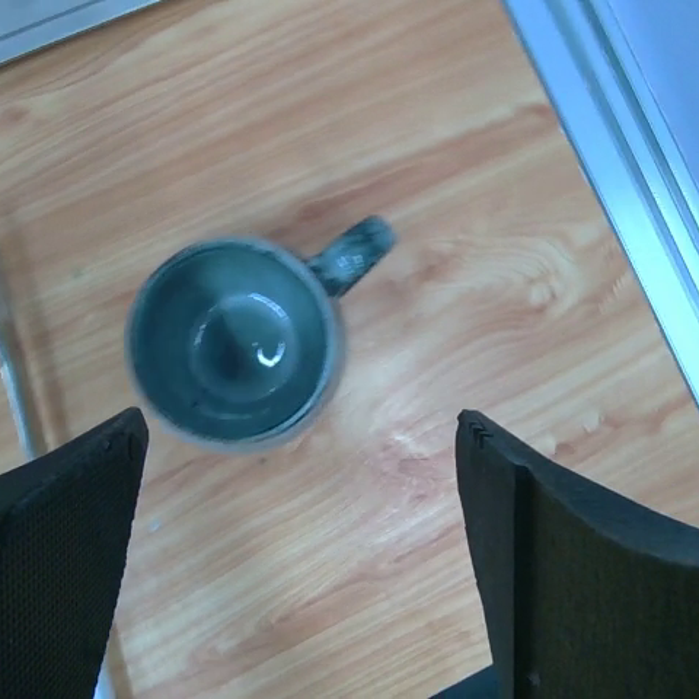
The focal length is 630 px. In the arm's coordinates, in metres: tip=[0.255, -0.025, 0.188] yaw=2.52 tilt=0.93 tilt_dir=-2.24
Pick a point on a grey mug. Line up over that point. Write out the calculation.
Grey mug: at (236, 342)
Where the gripper would land: (297, 411)
Offset right in the picture ≈ -0.030 m
Offset up in the picture ≈ 0.031 m
Picture right, in the arm's axes = (cos(yaw), sin(yaw)) = (cos(2.52), sin(2.52)) = (-0.813, 0.582)
Picture up, in the arm's axes = (-sin(yaw), cos(yaw)) = (-0.582, -0.813)
Move = offset right × picture right + offset up × picture up = -0.030 × (-0.813, 0.582) + 0.031 × (-0.582, -0.813) = (0.006, -0.043) m
New position = tip + move = (0.255, -0.025) + (0.006, -0.043) = (0.261, -0.068) m
Length of the move = √(0.006² + (-0.043)²) = 0.043 m
Already lined up (within 0.02 m)? 0.043 ≥ 0.02, so no
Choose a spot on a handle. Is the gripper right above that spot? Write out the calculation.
Handle: at (361, 246)
Where the gripper would land: (297, 411)
Offset right in the picture ≈ 0.026 m
Offset up in the picture ≈ 0.065 m
Picture right, in the arm's axes = (cos(yaw), sin(yaw)) = (cos(2.52), sin(2.52)) = (-0.813, 0.582)
Picture up, in the arm's axes = (-sin(yaw), cos(yaw)) = (-0.582, -0.813)
Move = offset right × picture right + offset up × picture up = 0.026 × (-0.813, 0.582) + 0.065 × (-0.582, -0.813) = (-0.059, -0.038) m
New position = tip + move = (0.255, -0.025) + (-0.059, -0.038) = (0.196, -0.063) m
Length of the move = √((-0.059)² + (-0.038)²) = 0.070 m
Lined up (within 0.02 m)? 0.070 ≥ 0.02, so no
